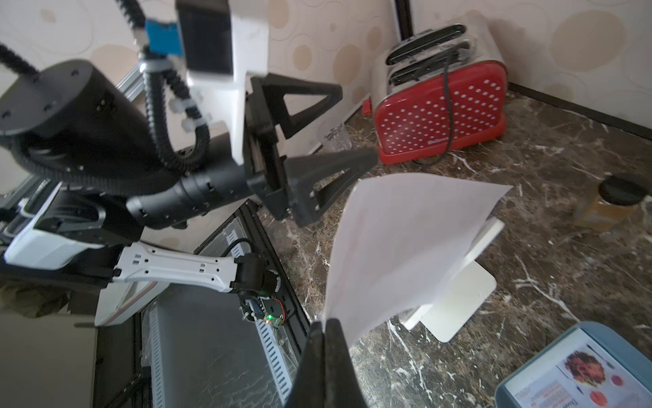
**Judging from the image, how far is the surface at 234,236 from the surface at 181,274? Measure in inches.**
about 12.7 inches

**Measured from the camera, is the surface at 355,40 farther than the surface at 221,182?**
yes

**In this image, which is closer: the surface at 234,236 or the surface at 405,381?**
the surface at 405,381

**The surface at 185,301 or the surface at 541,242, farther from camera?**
the surface at 185,301

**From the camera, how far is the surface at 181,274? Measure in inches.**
about 17.0 inches

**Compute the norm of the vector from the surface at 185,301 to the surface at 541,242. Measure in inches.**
about 36.4 inches

